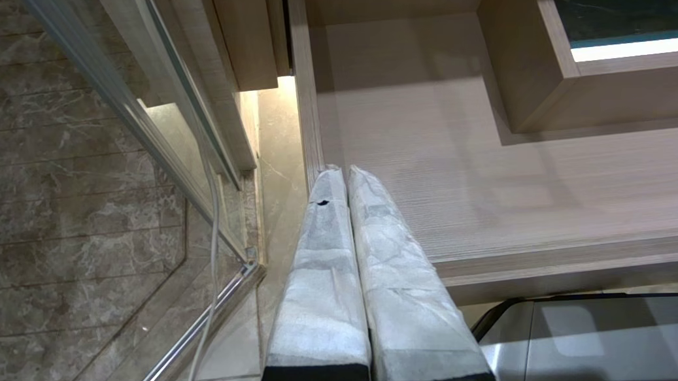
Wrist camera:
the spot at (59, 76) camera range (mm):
811
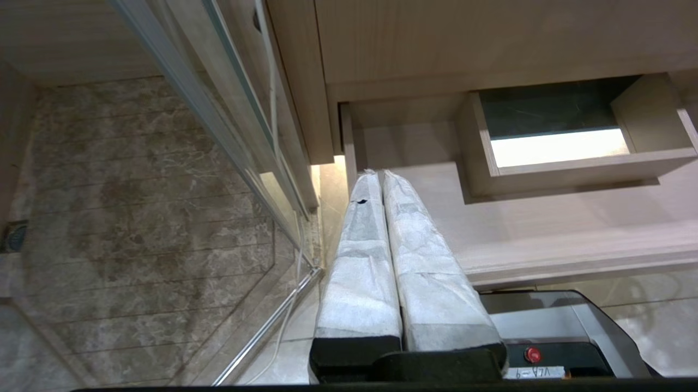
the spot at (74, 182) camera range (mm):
1033
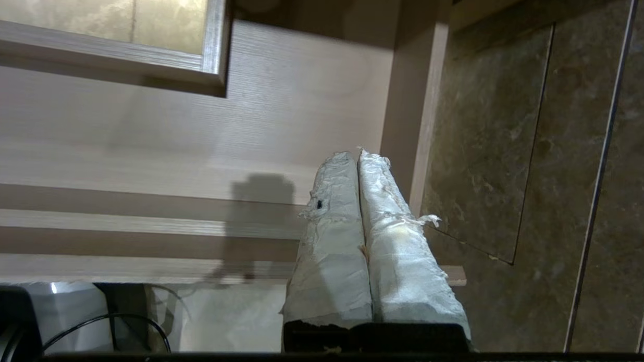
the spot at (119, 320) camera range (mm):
523
